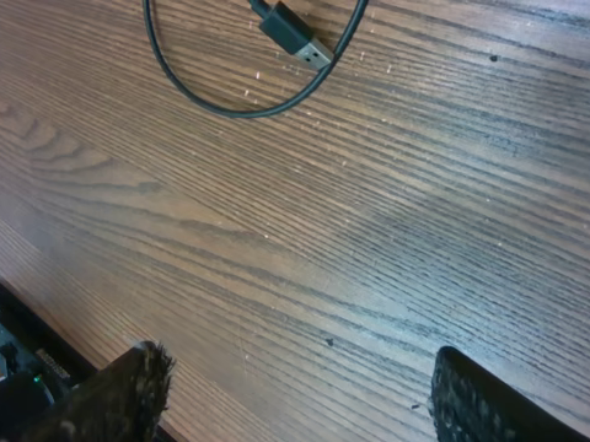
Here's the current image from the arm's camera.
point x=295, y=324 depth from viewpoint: 0.216 m.
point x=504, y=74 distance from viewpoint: 0.135 m.
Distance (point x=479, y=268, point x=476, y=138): 0.051 m.
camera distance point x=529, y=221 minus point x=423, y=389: -0.041 m.
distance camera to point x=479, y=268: 0.156 m.
